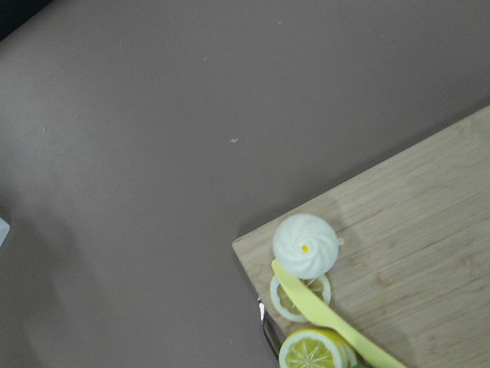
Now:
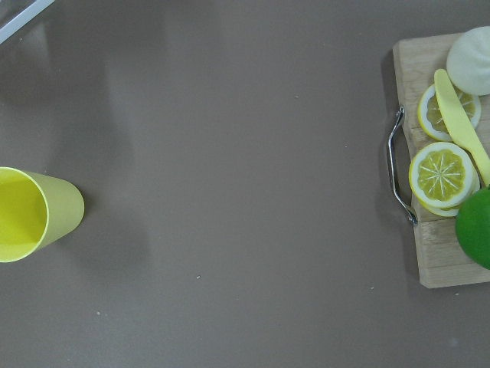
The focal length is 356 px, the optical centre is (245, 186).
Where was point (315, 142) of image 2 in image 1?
[205, 348]
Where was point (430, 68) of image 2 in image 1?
[268, 258]
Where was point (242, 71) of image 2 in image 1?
[125, 307]
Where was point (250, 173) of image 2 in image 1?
out of view
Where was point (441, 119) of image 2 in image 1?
[294, 305]
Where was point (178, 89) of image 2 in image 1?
[83, 339]
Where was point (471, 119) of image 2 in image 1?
[322, 294]
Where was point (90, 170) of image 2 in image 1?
out of view
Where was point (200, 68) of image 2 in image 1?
[94, 316]
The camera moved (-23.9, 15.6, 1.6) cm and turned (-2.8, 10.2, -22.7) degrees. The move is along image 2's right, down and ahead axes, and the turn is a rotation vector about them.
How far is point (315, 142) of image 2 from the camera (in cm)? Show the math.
Match in image 1: (205, 348)
Lens distortion: small
Corrected for the turn = (205, 348) rotated by (2.8, -10.2, 22.7) degrees = (83, 294)
Shift in x = 83 − 315 = -232 px
Pixels from centre = 83 − 245 = -162 px
Depth = (focal length × move right − pixels from centre × move ahead) / shift = (356 × (-23.9) − (-162) × 1.6) / (-232) = (-8508.4 − (-259.2)) / (-232) = -8249.2 / (-232) = 35.6 cm
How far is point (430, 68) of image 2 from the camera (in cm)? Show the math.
Match in image 1: (268, 258)
Lens distortion: small
Corrected for the turn = (268, 258) rotated by (2.8, -10.2, 22.7) degrees = (180, 232)
Shift in x = 180 − 430 = -250 px
Pixels from centre = 180 − 245 = -65 px
Depth = (focal length × move right − pixels from centre × move ahead) / shift = (356 × (-23.9) − (-65) × 1.6) / (-250) = (-8508.4 − (-104)) / (-250) = -8404.4 / (-250) = 33.6 cm
